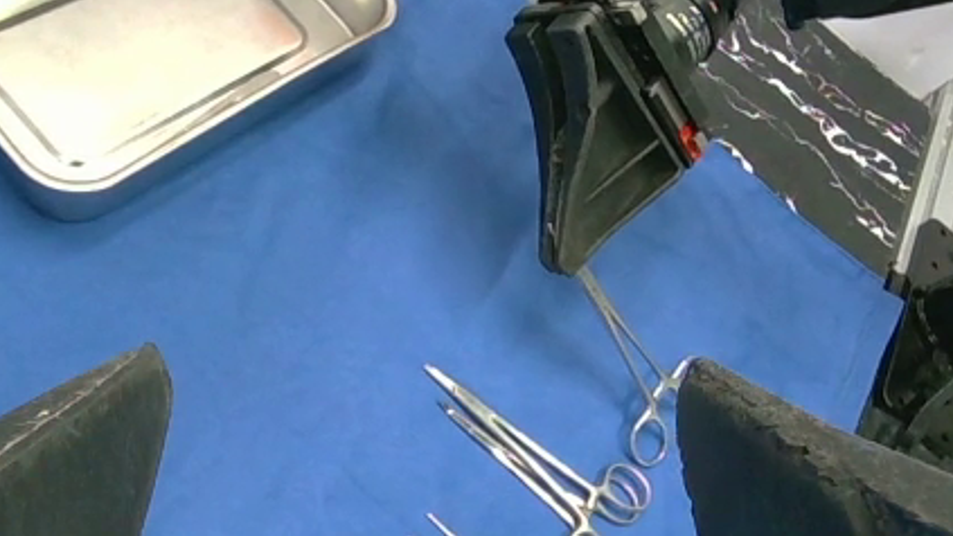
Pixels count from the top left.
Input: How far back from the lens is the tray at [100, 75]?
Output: 466mm
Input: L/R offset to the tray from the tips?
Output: 173mm to the left
